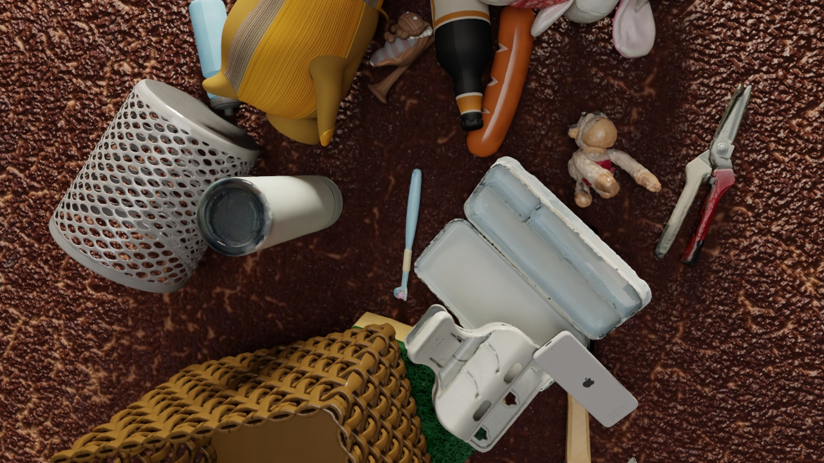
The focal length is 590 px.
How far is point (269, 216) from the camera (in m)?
0.557
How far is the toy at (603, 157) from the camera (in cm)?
61.7
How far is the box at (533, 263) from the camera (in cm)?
63.1
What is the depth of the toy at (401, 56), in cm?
64.2
